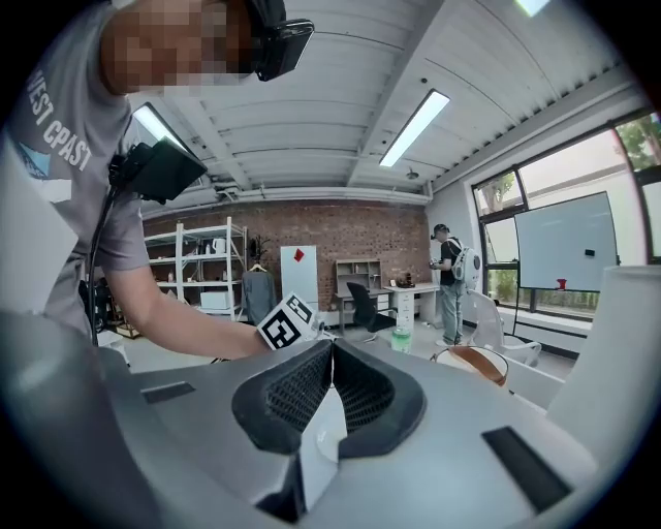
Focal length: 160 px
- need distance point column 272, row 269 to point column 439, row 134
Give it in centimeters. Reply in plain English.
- About 344 cm, straight-line.
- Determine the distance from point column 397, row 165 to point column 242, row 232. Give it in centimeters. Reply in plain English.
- That's roughly 304 cm.
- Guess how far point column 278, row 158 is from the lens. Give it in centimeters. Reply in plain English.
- Around 213 cm.
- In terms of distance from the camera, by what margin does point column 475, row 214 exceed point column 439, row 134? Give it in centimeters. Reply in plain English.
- Around 65 cm deeper.
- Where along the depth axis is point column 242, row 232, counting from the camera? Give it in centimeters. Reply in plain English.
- 264 cm.
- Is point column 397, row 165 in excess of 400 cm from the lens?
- no
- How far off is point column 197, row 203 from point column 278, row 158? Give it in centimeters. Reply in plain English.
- Around 194 cm, point to point.
